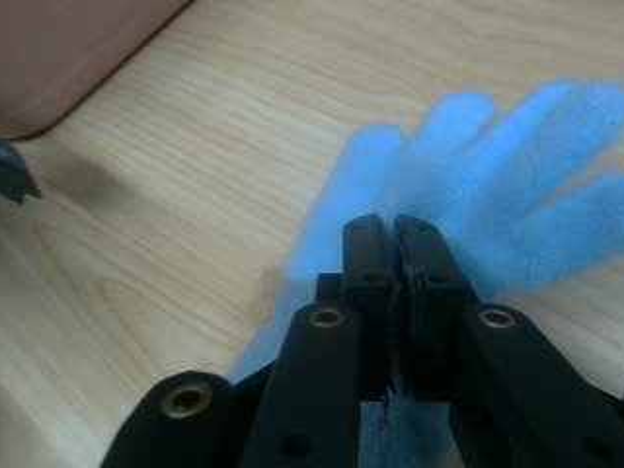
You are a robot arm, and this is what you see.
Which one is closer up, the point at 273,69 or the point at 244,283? The point at 244,283.
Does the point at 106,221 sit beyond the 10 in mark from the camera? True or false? False.
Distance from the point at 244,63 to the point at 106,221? 3.9 in.
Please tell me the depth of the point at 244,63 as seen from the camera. 8.3 in.
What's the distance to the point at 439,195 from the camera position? 5.6 in.
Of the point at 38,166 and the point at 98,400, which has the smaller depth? The point at 98,400.
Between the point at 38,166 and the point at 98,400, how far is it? 4.9 in.
